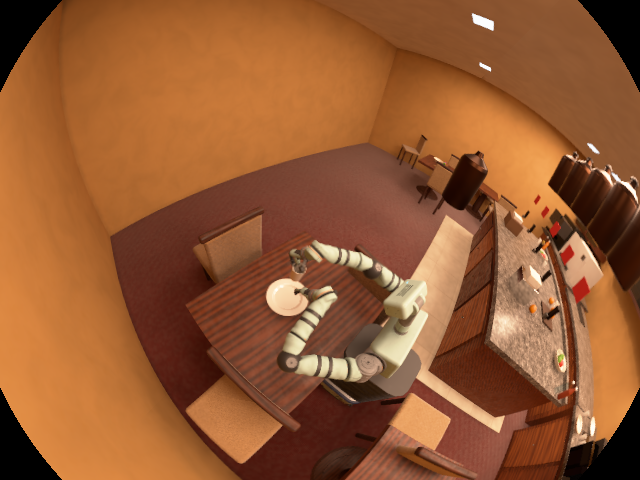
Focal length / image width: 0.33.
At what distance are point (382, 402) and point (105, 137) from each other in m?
3.959

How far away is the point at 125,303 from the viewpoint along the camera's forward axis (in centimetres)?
151.1

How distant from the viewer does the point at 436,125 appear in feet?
14.821

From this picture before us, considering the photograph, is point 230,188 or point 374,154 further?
point 374,154

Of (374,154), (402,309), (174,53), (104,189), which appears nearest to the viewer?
(402,309)

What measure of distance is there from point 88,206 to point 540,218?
8732 mm

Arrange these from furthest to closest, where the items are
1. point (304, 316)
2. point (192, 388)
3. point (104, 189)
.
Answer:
point (104, 189) > point (192, 388) > point (304, 316)

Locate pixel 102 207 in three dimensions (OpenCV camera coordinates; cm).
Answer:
(-283.1, -42.3, 169.7)

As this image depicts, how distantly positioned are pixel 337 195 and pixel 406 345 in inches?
119.30

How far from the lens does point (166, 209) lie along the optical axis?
2552mm

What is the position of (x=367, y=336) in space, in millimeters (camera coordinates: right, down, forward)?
(271, 551, 1107)

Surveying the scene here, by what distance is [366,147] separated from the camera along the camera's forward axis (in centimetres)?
575.8

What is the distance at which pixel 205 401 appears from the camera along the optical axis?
878mm

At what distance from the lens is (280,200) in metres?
3.150

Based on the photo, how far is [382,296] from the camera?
4.358ft

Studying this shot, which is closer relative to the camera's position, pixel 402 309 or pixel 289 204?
pixel 402 309

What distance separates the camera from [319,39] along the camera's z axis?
252.1 cm

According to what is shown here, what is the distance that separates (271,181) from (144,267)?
7.915 ft

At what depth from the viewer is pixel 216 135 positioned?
2.592m

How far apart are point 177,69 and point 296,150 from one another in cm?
287.9

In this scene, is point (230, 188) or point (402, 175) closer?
point (230, 188)

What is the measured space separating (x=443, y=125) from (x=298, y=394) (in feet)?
20.294

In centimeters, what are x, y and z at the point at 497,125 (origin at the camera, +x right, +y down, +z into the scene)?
(436.2, -281.4, 337.1)
